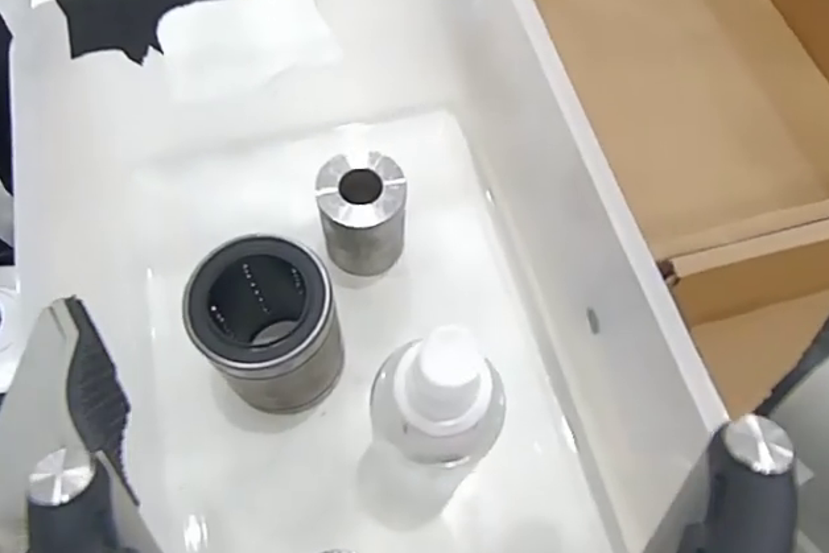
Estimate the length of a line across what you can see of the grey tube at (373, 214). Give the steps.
Real size ≈ 3.4 cm
Endpoints: (320, 214), (404, 214)
Size in pixels = 404 - 320 = 84 px
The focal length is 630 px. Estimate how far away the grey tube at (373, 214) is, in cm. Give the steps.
Depth = focal length · real size / size in pixels = 630 · 3.4 / 84 = 25.5 cm
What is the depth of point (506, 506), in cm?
25.8
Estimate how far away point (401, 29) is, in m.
0.29
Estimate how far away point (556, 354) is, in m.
0.28
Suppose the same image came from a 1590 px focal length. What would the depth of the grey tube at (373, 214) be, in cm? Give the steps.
Depth = focal length · real size / size in pixels = 1590 · 3.4 / 84 = 64.4 cm
